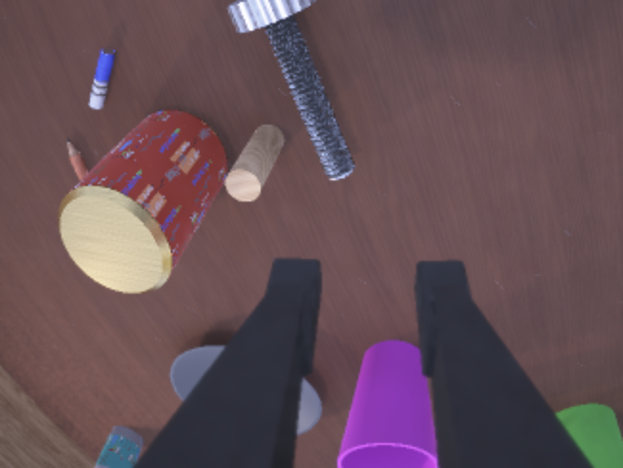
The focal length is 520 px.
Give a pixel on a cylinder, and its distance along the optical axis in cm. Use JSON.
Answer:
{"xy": [255, 163], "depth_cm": 29.3}

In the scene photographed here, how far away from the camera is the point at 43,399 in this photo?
0.64 m

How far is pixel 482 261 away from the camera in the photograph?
0.37 m

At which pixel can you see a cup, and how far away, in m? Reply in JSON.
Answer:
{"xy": [390, 421], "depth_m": 0.359}

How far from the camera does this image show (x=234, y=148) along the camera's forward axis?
0.35 meters

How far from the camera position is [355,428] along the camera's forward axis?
367mm

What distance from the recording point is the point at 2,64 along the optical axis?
1.125 feet

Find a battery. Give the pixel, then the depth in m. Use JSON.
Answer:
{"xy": [102, 77], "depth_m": 0.324}

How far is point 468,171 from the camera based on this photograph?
329 mm

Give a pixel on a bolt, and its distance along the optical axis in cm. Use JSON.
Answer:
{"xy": [298, 66], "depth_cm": 27.6}

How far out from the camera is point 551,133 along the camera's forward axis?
30.2cm

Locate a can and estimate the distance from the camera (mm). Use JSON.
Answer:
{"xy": [144, 202], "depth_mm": 260}
